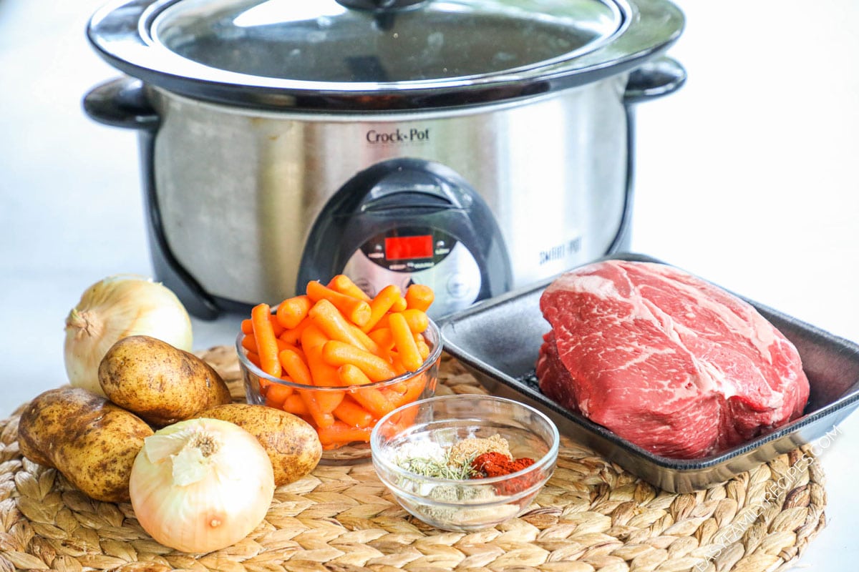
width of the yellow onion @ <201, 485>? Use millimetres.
84
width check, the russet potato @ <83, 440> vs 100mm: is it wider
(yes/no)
no
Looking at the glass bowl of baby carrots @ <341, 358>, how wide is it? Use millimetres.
131
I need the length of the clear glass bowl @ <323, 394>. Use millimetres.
123
